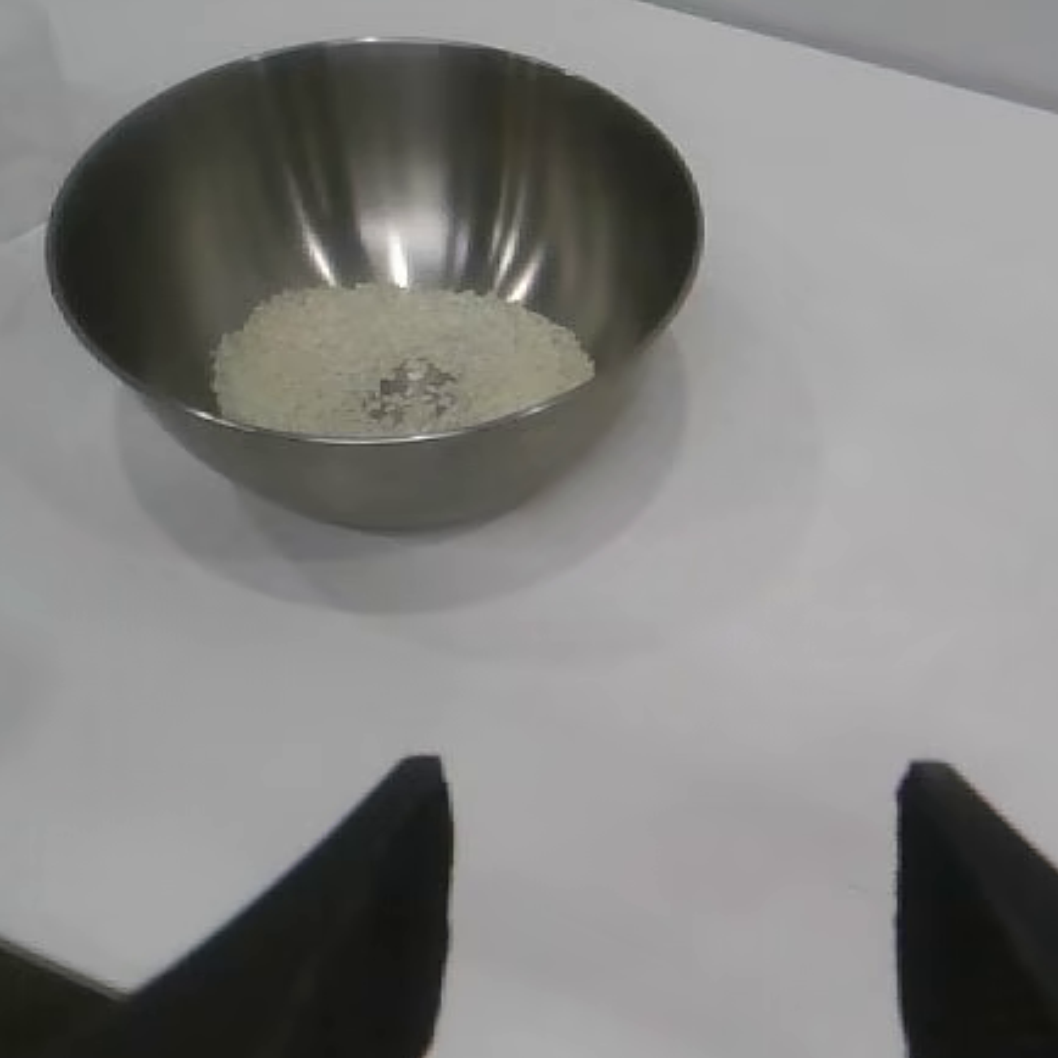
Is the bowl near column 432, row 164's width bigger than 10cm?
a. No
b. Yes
b.
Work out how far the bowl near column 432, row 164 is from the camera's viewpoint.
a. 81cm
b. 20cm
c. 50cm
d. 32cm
c.
